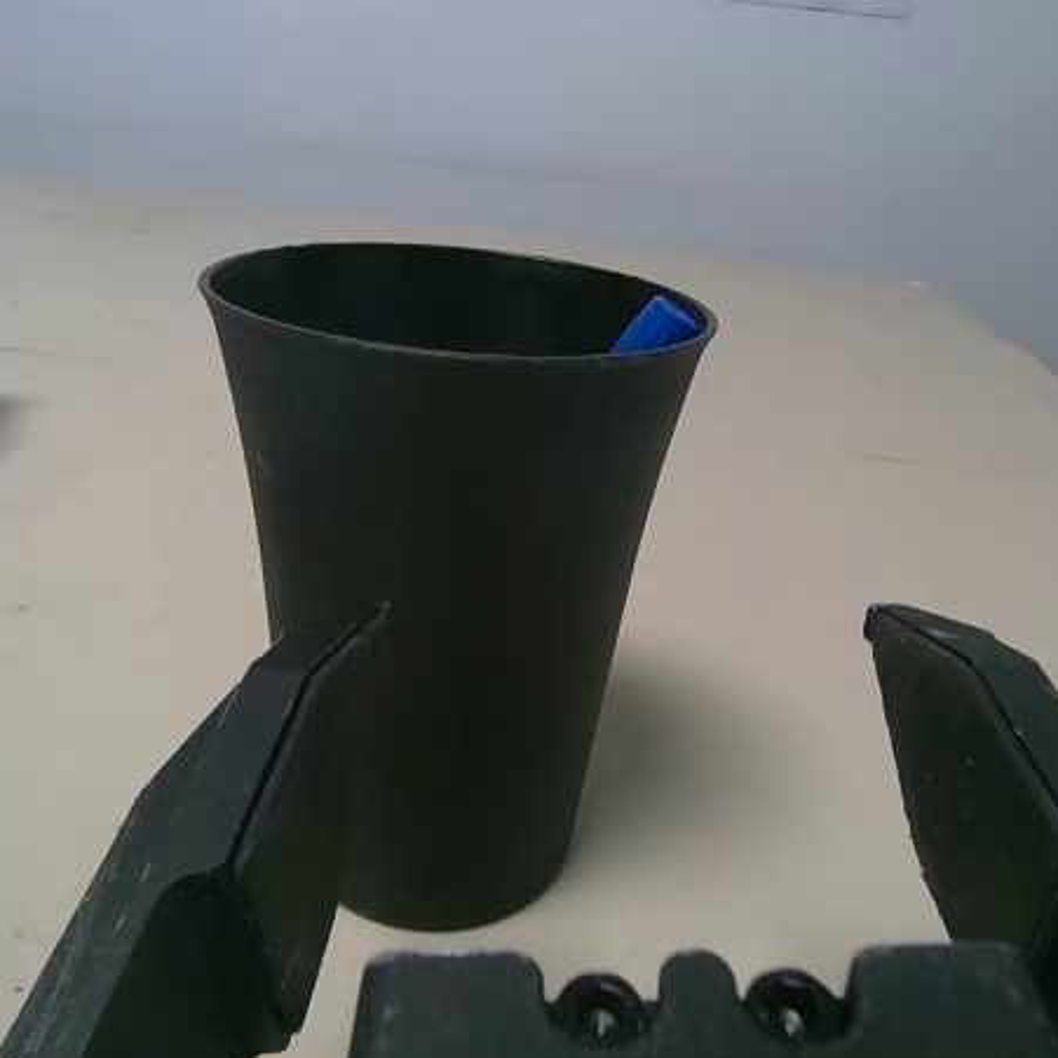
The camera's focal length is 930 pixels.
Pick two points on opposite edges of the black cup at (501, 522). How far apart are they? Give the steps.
Real size ~ 12.1 cm
Edge pixels: (445, 246), (568, 844)
Size in pixels = sqrt((568 - 445)**2 + (844 - 246)**2) = 611 px
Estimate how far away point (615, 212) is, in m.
1.290
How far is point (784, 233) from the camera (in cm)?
130.1
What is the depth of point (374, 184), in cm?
127.3
